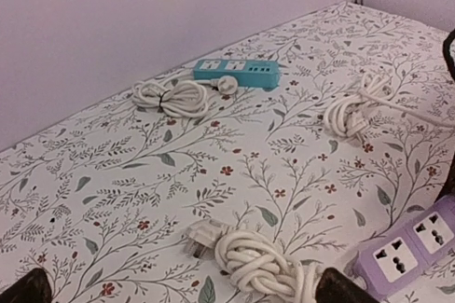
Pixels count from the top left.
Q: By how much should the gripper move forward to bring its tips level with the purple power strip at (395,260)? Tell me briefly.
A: About 98 mm.
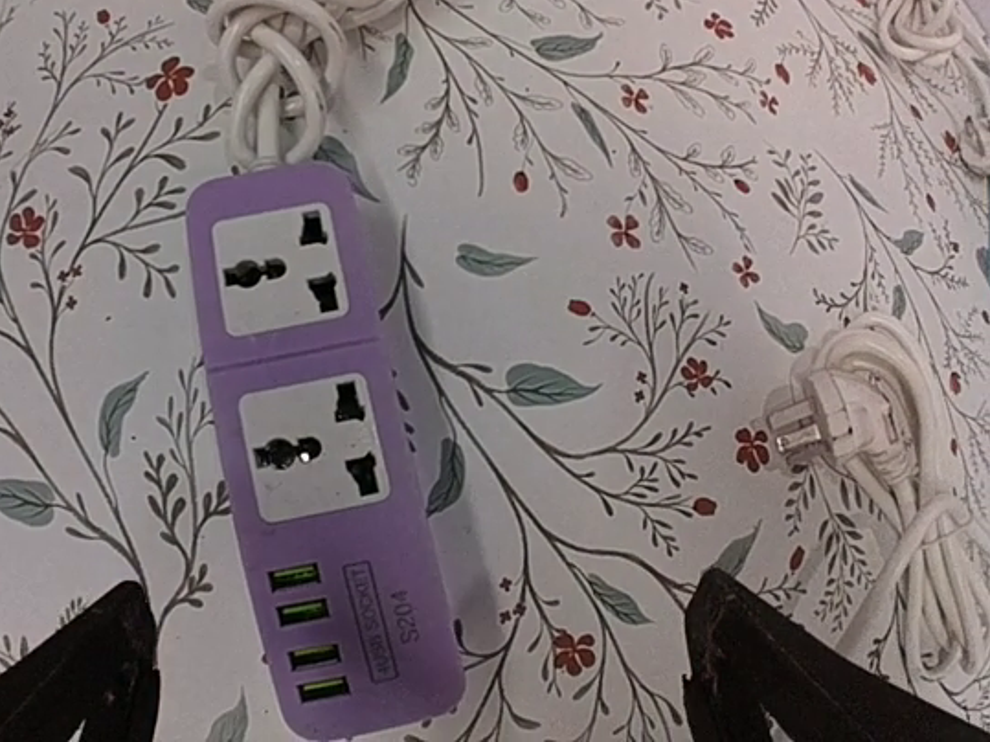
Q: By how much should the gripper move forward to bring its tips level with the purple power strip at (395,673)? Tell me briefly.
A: About 25 mm.
